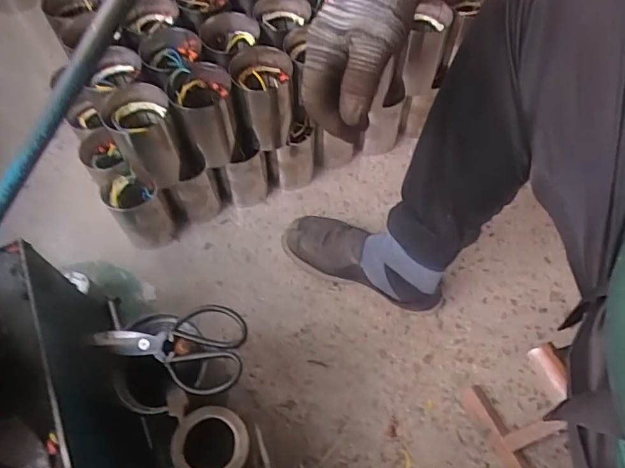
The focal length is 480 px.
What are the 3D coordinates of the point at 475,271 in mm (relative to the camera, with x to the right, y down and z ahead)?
(277, 65, 817)

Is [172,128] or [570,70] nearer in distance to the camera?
[570,70]

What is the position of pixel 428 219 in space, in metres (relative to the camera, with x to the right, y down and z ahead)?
(0.148, -0.019, 0.614)

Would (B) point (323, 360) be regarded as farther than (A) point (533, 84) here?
Yes

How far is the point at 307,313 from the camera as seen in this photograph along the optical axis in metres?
0.78

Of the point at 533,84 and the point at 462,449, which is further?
the point at 462,449

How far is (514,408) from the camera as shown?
27.64 inches

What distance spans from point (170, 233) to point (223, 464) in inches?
16.75

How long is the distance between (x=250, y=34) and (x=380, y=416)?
626mm

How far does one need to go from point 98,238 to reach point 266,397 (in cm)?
44.2

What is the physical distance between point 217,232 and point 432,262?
0.39 m

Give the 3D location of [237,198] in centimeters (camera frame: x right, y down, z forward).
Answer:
(-13.8, -6.4, 87.5)

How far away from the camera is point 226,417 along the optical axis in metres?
0.58

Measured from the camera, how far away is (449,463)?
67.1 cm

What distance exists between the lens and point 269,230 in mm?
864

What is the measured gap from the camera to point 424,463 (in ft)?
2.20

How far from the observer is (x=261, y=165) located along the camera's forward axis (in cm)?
82.1

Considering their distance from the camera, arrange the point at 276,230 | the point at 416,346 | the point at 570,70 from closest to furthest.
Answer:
the point at 570,70 → the point at 416,346 → the point at 276,230

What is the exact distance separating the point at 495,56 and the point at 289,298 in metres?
0.48

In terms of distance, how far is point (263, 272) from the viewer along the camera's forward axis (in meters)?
0.82

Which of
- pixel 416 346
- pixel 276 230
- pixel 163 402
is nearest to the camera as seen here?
pixel 163 402

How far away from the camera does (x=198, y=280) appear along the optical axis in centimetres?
80.8

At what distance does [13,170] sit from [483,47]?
42.6 cm
